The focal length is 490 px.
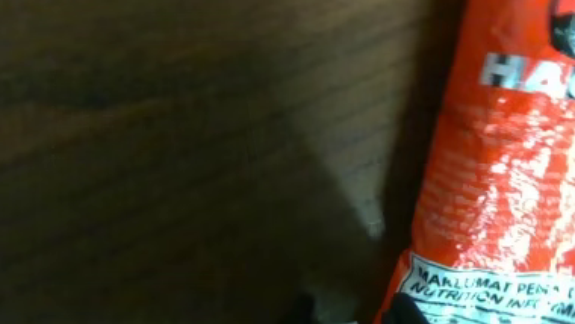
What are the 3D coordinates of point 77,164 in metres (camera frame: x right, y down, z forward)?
(-0.034, 0.000, 0.085)

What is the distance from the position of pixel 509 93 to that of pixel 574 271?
0.124 feet

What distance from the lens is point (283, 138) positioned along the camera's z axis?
91 millimetres

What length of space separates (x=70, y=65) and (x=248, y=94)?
0.094ft

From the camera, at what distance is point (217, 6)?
85 mm

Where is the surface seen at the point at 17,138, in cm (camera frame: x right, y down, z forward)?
(-4.2, -0.4, 8.2)

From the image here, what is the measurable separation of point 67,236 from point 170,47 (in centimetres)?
3.6

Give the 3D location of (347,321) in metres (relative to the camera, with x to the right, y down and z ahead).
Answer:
(0.012, 0.032, 0.100)

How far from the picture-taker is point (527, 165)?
86 millimetres

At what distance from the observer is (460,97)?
90 millimetres

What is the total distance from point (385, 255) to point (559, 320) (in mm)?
36

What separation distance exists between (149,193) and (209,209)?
11 millimetres

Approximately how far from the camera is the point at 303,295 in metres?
0.10

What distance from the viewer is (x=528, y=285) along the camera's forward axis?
3.53 inches

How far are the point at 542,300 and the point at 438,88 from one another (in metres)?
0.05

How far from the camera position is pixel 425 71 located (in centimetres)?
9.5

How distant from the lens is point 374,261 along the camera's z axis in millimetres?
100

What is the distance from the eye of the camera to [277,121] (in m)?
0.09
